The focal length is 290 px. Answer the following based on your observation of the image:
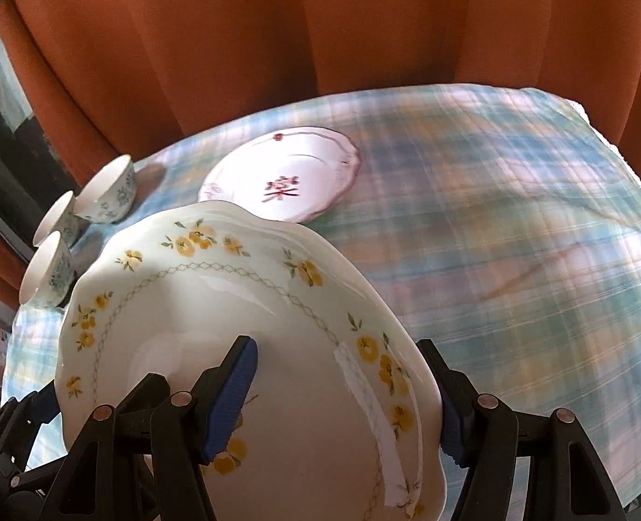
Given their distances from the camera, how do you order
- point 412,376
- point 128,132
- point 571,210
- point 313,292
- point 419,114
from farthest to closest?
1. point 128,132
2. point 419,114
3. point 571,210
4. point 313,292
5. point 412,376

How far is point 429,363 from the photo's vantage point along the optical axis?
86 mm

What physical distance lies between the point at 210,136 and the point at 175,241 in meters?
0.395

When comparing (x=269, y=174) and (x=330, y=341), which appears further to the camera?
(x=269, y=174)

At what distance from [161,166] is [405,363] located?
506 mm

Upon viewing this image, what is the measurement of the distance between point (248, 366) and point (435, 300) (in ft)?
0.505

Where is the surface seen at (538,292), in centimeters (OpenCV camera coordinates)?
(17.7, 2.5, 18.3)

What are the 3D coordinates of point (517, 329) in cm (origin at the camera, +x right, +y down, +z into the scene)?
(14.7, 5.1, 17.4)

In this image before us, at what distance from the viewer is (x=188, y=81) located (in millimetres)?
370

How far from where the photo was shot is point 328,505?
0.087m

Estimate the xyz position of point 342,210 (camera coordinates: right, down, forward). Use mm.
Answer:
(22, -49, 277)

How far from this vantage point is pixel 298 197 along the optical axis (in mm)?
291

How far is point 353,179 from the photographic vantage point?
0.819ft

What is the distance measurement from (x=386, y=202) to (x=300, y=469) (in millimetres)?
238

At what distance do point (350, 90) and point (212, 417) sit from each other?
47.1cm

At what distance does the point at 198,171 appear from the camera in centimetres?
38.6

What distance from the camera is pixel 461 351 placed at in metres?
0.178

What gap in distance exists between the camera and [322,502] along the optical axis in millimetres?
88

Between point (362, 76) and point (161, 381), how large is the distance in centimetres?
46.4

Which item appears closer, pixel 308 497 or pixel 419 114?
pixel 308 497

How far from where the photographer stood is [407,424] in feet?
0.251

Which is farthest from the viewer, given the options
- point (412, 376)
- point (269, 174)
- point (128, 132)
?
point (128, 132)

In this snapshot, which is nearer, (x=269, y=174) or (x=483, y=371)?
(x=483, y=371)
